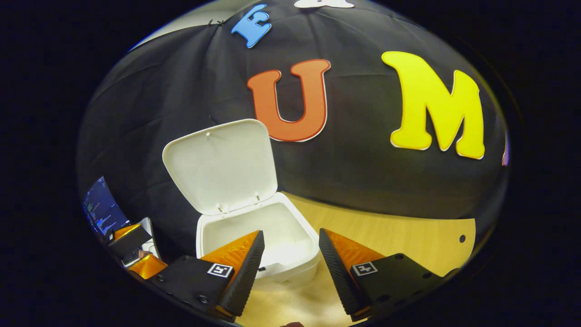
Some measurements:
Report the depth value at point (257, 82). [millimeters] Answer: Maybe 520 millimeters.
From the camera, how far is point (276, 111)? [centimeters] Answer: Its depth is about 53.6 centimeters.
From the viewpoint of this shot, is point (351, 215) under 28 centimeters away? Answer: no
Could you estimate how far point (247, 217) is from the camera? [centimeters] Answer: The camera is 31.1 centimeters from point (247, 217).
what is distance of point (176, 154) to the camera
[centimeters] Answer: It's about 19.3 centimeters away.
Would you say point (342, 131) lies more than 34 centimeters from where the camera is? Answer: yes
